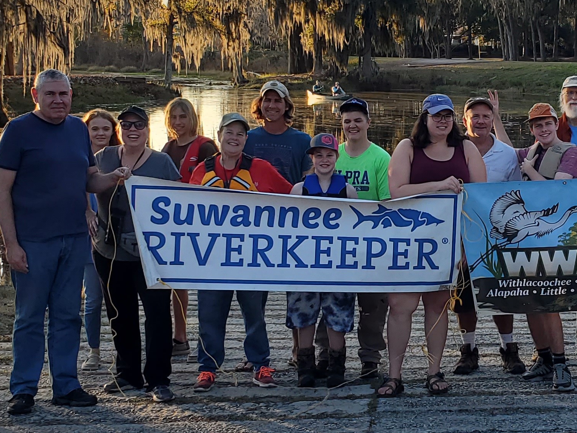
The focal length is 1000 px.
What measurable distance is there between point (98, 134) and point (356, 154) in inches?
70.0

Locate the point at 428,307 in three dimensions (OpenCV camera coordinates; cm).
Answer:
(84, 54, 598)

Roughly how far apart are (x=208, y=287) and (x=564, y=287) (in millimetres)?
2078

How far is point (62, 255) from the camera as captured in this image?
577cm

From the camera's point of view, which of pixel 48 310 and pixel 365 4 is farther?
pixel 365 4

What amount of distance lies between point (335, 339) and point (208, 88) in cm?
5778

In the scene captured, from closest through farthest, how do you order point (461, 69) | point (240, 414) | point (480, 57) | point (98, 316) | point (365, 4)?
point (240, 414)
point (98, 316)
point (365, 4)
point (461, 69)
point (480, 57)

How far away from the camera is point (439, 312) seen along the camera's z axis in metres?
5.85

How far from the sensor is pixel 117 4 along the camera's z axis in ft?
126

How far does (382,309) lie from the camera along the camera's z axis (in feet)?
19.9

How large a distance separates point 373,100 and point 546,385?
45849mm

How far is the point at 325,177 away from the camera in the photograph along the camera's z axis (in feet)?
19.3

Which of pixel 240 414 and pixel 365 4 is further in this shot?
pixel 365 4

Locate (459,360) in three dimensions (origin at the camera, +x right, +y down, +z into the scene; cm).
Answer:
(110, 93, 641)

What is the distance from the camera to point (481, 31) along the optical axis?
77.7m

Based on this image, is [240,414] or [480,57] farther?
[480,57]

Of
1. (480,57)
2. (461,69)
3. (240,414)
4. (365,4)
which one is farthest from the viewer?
(480,57)

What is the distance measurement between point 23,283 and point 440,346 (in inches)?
90.6

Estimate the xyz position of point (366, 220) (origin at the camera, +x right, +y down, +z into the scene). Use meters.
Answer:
(0.45, 0.02, 5.81)

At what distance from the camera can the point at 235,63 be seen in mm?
50719

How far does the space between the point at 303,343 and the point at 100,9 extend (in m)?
27.1

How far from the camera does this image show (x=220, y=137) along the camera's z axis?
601 centimetres

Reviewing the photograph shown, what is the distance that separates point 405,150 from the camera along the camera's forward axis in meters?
5.70
